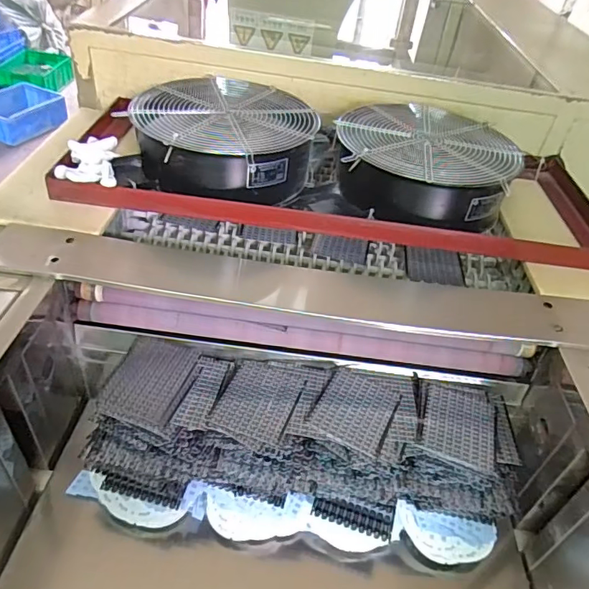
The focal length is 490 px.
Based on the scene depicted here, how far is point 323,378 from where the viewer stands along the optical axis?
2.360 ft

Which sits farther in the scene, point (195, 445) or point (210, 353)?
point (210, 353)

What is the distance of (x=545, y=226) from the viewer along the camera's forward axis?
91.4 cm

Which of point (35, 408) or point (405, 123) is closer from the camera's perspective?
point (35, 408)

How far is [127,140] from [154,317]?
425 mm

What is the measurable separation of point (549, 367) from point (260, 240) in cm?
50.4

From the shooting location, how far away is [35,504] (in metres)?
0.68

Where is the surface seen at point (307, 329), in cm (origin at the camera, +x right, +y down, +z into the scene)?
(2.0, 5.1, 71.9)

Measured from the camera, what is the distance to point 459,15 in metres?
2.21

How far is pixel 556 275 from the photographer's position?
78.6cm

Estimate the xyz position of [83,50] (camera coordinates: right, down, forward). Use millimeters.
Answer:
(-414, -479, 962)

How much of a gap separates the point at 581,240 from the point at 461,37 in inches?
68.42

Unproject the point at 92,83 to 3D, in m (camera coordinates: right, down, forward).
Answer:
(-0.413, -0.432, 1.002)

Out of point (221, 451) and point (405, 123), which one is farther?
point (405, 123)

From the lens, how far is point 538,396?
28.28 inches

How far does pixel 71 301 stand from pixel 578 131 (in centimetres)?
102.0

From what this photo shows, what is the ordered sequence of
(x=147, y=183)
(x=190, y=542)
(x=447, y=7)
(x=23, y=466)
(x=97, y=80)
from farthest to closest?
(x=447, y=7) > (x=97, y=80) > (x=147, y=183) > (x=190, y=542) > (x=23, y=466)

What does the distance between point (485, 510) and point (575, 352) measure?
24.7cm

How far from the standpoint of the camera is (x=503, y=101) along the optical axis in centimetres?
98.8

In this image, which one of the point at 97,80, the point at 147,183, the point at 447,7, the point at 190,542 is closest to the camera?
the point at 190,542

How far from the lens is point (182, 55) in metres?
0.96

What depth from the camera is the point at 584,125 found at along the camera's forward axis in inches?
39.44

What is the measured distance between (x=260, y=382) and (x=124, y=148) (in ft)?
1.77
